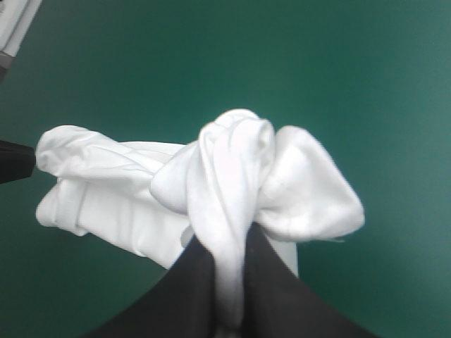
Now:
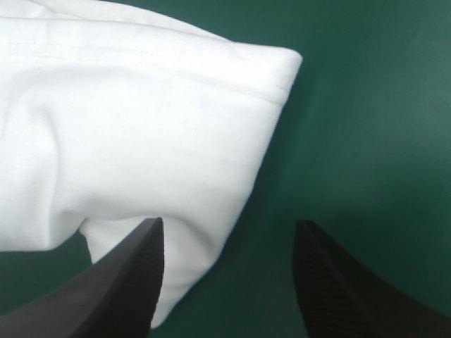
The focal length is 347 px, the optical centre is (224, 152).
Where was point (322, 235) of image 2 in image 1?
on the gripper
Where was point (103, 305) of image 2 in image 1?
on the gripper
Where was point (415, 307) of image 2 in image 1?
on the gripper
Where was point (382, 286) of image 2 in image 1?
on the gripper
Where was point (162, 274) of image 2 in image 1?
on the gripper
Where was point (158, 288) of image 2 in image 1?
on the gripper
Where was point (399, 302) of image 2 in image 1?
on the gripper
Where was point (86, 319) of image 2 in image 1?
on the gripper
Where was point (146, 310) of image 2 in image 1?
on the gripper
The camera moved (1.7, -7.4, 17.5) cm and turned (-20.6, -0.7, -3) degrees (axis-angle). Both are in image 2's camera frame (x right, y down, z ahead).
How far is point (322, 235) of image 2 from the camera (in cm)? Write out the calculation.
Same point in image 1: it moves with the camera, so can't triangulate
Depth by eye ≈ 10.5 cm
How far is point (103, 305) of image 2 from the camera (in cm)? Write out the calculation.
Same point in image 1: it moves with the camera, so can't triangulate
Depth by eye ≈ 6.9 cm
